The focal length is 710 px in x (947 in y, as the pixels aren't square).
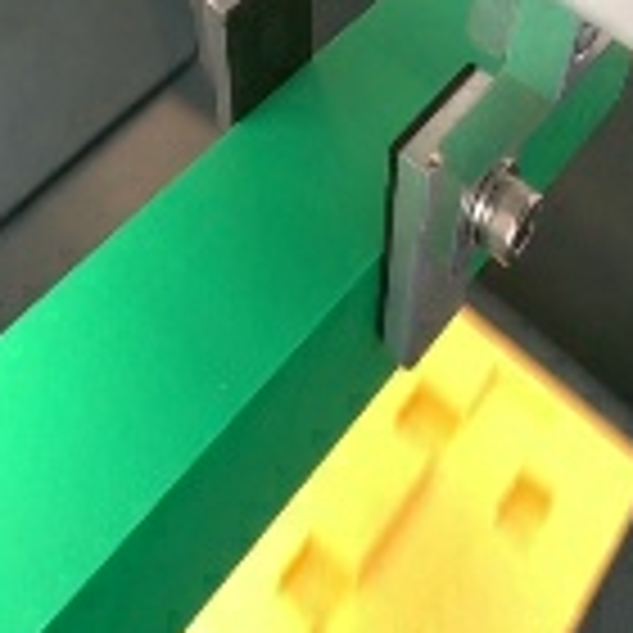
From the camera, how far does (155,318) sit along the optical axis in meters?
0.114

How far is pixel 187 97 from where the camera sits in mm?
631

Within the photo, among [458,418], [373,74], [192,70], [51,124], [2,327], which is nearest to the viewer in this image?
[373,74]

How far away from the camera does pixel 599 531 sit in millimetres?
383

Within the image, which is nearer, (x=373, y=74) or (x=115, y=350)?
(x=115, y=350)

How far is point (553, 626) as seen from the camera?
0.357 metres

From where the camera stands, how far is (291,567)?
1.253ft

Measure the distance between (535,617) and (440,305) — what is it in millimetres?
278

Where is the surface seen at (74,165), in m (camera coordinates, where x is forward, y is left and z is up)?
(0.590, 0.201, 0.094)

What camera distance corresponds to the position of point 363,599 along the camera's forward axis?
0.375 m

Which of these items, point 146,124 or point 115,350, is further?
point 146,124

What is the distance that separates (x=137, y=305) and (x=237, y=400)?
0.022m

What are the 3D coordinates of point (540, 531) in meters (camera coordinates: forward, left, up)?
(0.384, -0.123, -0.089)

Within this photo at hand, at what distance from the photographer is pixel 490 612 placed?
0.361m

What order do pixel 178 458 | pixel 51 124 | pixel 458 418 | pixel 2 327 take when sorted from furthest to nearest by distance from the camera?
pixel 51 124 → pixel 2 327 → pixel 458 418 → pixel 178 458

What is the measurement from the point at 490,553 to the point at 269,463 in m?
0.288

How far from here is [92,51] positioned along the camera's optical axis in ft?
1.963

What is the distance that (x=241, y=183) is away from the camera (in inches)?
5.09

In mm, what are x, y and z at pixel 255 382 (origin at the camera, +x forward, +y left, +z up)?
(108, 9, -8)

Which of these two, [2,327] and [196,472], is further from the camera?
[2,327]

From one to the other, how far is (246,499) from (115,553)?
0.093 ft

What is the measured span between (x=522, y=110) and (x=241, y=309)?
0.050 meters

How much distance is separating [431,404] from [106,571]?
0.357 meters
